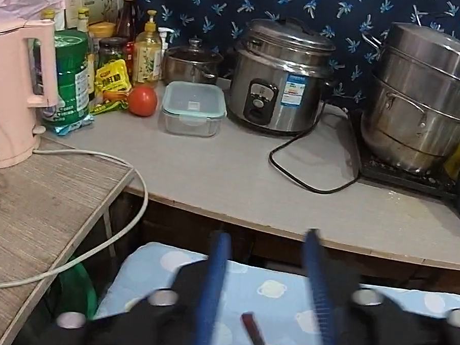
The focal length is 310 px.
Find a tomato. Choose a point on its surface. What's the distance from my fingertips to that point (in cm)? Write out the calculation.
Where the fingertips would meet: at (264, 237), depth: about 13.1 cm
Tomato: at (141, 97), depth: about 71.0 cm
Forward = object depth - fingertip depth = 71.0 - 13.1 = 57.9 cm
Right of the fingertips: about -30.1 cm
Down from the fingertips: about -17.6 cm
Straight-line distance = sqrt(forward^2 + right^2 + down^2) = sqrt(57.9^2 + (-30.1)^2 + (-17.6)^2) = 67.6 cm
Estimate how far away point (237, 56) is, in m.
0.746
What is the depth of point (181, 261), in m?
0.465
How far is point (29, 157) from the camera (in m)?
0.464
